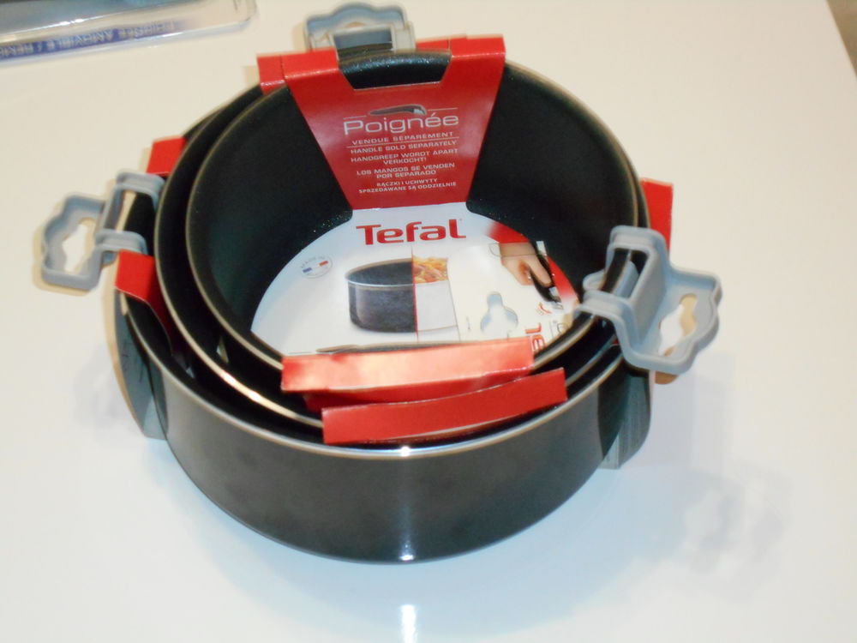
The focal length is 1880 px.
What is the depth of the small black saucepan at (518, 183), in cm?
70.9
